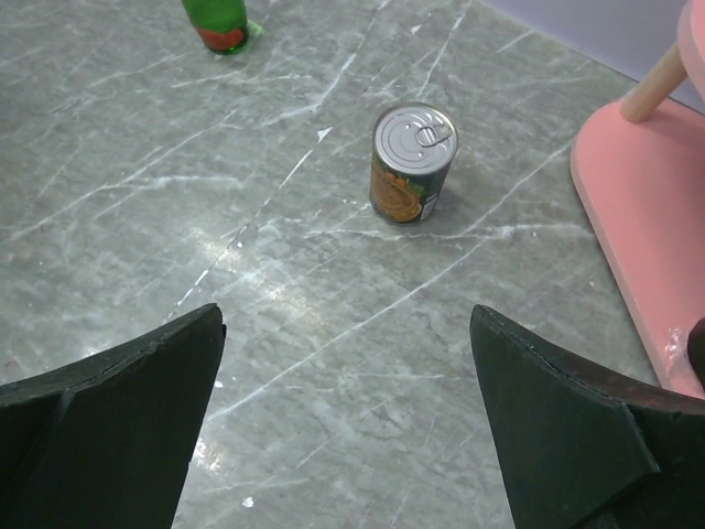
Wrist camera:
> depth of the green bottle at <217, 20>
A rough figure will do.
around 0.49m
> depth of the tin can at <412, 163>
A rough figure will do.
around 0.37m
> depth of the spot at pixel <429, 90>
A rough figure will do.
around 0.52m
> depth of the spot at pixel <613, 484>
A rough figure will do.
around 0.07m
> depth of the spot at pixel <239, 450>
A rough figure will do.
around 0.39m
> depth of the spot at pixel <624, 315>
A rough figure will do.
around 0.43m
